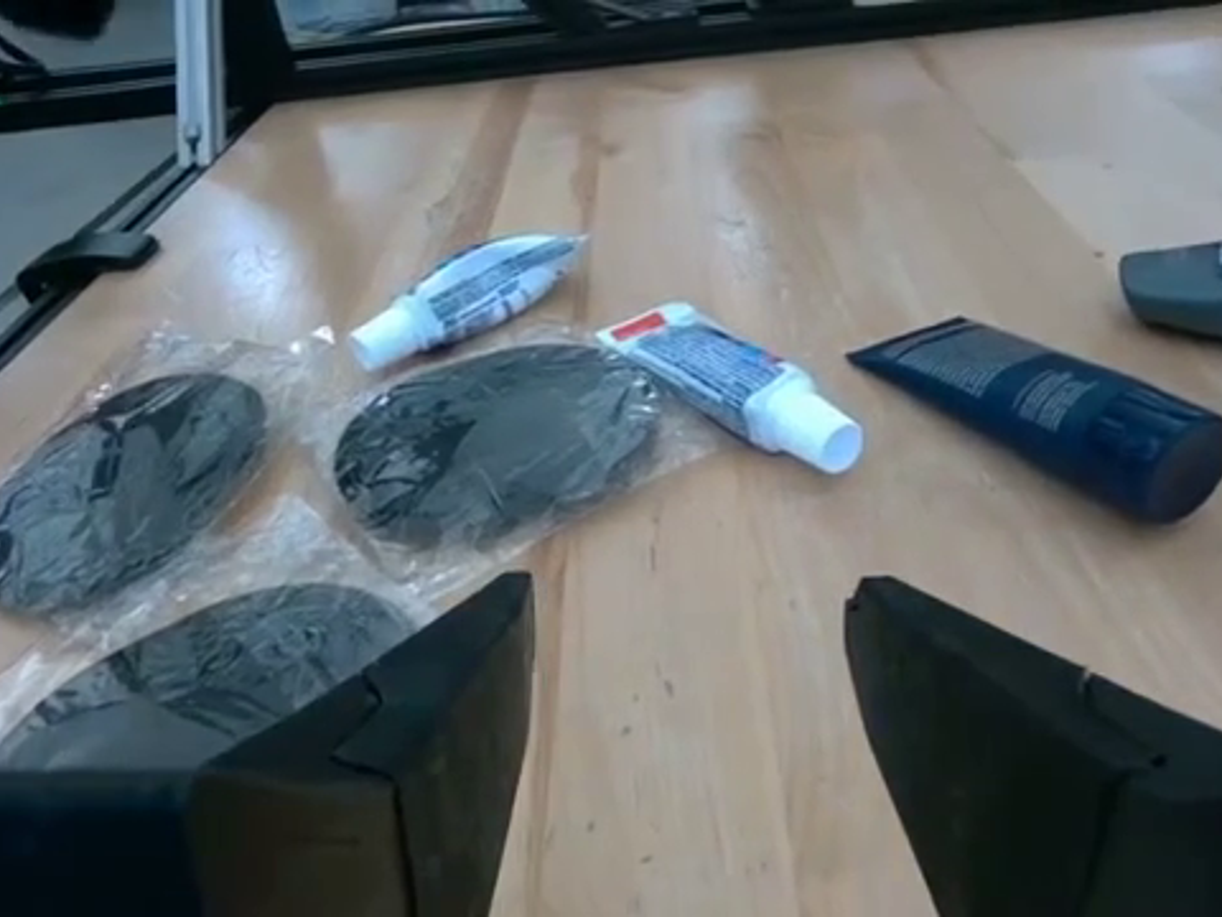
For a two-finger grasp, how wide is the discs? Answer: 0.098 metres
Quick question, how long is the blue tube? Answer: 0.097 metres
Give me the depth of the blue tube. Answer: 0.209 metres
